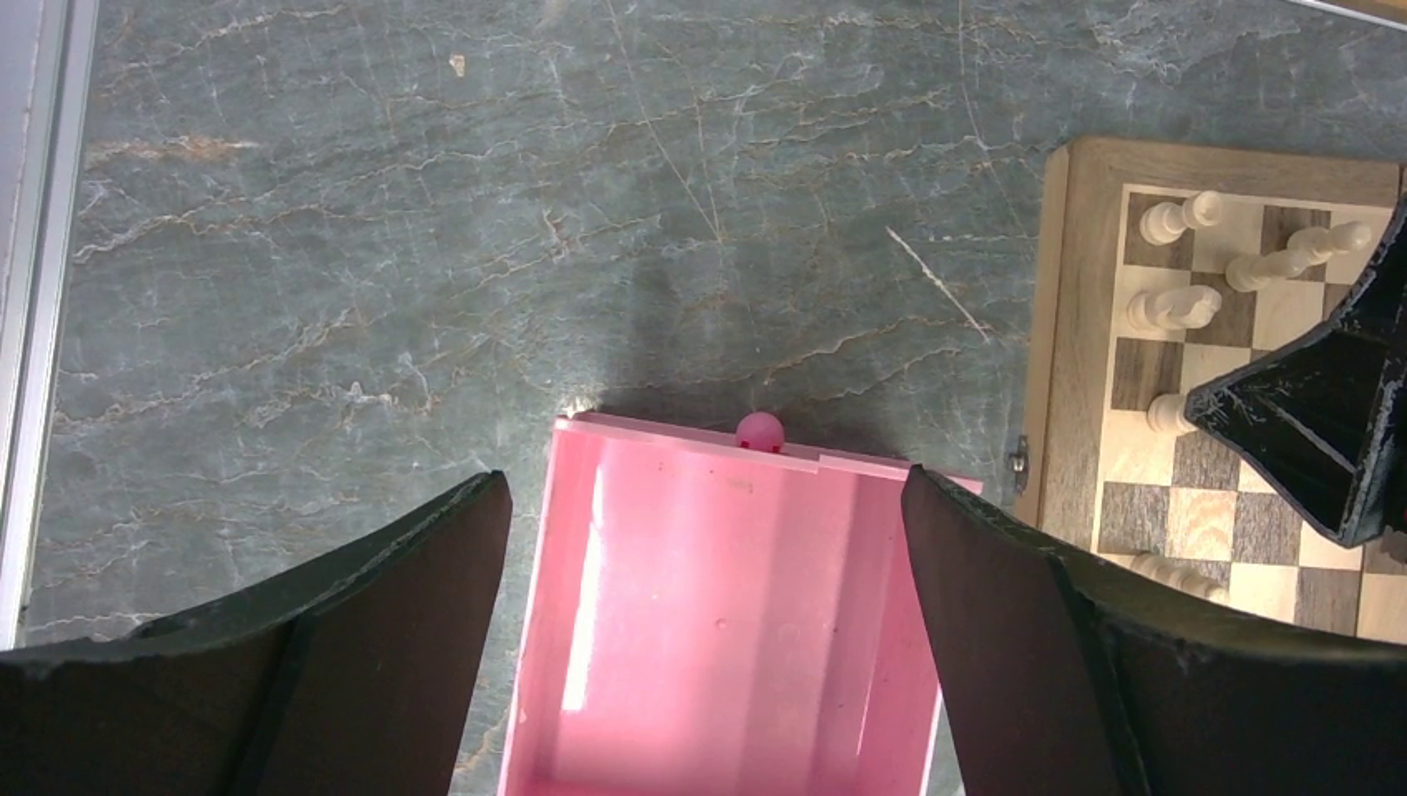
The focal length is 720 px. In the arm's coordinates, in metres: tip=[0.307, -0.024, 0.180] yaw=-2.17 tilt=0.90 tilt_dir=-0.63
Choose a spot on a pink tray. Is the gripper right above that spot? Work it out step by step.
Pink tray: at (725, 664)
Spot straight below the gripper: (696, 461)
Gap right in the image ≈ 0.015 m
Gap up in the image ≈ -0.094 m
Image right, in the arm's axes = (cos(yaw), sin(yaw)) = (cos(-2.17), sin(-2.17)) = (-0.564, -0.826)
Image up, in the arm's axes = (-sin(yaw), cos(yaw)) = (0.826, -0.564)
Move = gap right · image right + gap up · image up = 0.015 · (-0.564, -0.826) + (-0.094) · (0.826, -0.564) = (-0.086, 0.041) m
Target = tip + move = (0.307, -0.024) + (-0.086, 0.041) = (0.221, 0.017) m
Length of the move = √((-0.086)² + 0.041²) = 0.095 m
Lined up (within 0.02 m)? 0.095 ≥ 0.02, so no
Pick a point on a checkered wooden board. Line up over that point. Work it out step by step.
Checkered wooden board: at (1188, 506)
Spot straight below the gripper: (696, 461)
Gap right in the image ≈ 0.212 m
Gap up in the image ≈ -0.023 m
Image right, in the arm's axes = (cos(yaw), sin(yaw)) = (cos(-2.17), sin(-2.17)) = (-0.564, -0.826)
Image up, in the arm's axes = (-sin(yaw), cos(yaw)) = (0.826, -0.564)
Move = gap right · image right + gap up · image up = 0.212 · (-0.564, -0.826) + (-0.023) · (0.826, -0.564) = (-0.139, -0.162) m
Target = tip + move = (0.307, -0.024) + (-0.139, -0.162) = (0.168, -0.186) m
Length of the move = √((-0.139)² + (-0.162)²) = 0.213 m
Lined up to begin with (within 0.02 m)? 0.213 ≥ 0.02, so no
